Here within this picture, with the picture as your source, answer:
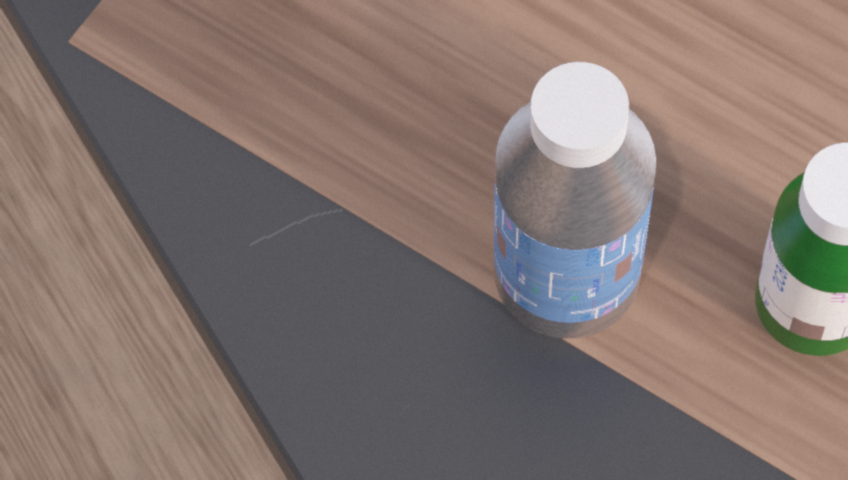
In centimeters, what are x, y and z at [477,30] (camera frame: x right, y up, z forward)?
(2.0, 7.7, 94.5)

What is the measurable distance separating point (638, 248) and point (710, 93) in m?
0.10

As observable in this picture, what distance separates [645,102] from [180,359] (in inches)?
33.75

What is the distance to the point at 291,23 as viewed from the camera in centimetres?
94.8

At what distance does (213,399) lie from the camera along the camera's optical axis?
5.675ft

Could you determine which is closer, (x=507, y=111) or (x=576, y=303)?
(x=576, y=303)

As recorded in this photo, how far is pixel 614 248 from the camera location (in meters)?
0.83

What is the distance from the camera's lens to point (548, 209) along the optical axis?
0.81 m

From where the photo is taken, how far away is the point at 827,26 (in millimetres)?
943

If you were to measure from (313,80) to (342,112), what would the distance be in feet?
0.06

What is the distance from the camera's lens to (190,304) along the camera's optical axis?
90.5 cm

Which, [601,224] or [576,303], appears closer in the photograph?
[601,224]

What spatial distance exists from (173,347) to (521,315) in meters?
0.88

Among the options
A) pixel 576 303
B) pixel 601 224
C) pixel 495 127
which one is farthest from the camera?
pixel 495 127

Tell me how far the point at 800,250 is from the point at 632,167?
65mm

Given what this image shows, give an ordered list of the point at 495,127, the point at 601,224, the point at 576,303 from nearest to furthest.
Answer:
1. the point at 601,224
2. the point at 576,303
3. the point at 495,127

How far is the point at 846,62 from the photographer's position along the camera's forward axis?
0.94 m

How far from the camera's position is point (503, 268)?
873mm

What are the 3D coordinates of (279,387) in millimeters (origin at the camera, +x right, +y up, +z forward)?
(-50, -51, 889)

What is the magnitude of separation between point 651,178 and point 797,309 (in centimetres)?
7.9

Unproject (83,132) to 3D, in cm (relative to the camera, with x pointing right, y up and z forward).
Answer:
(-12.5, 3.9, 93.9)

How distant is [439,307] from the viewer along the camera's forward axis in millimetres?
900

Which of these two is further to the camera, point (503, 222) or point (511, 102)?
point (511, 102)
